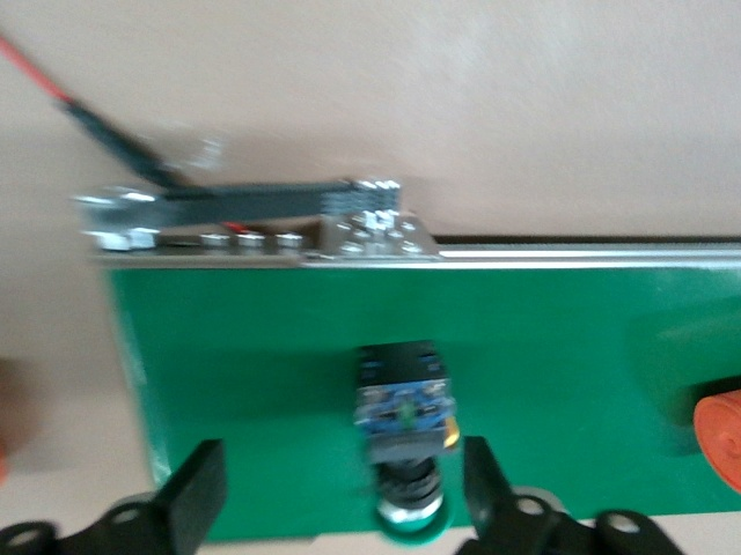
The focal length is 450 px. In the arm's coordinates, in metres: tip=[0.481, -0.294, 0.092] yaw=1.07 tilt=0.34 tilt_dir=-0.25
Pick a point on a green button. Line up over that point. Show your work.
Green button: at (400, 405)
Going straight down, the gripper lands at: (342, 389)
Gap right in the image ≈ 0.022 m
Gap up in the image ≈ 0.005 m (measured parallel to the ground, though from here the point appears below the landing spot)
Image right, in the arm's axes = (cos(yaw), sin(yaw)) = (cos(1.07), sin(1.07)) = (0.480, 0.877)
Image up, in the arm's axes = (-sin(yaw), cos(yaw)) = (-0.877, 0.480)
Move = gap right × image right + gap up × image up = 0.022 × (0.480, 0.877) + 0.005 × (-0.877, 0.480) = (0.006, 0.022) m
New position = tip + move = (0.481, -0.294) + (0.006, 0.022) = (0.487, -0.272) m
Length of the move = √(0.006² + 0.022²) = 0.023 m
Lined up before the move (within 0.02 m)? 0.023 ≥ 0.02, so no
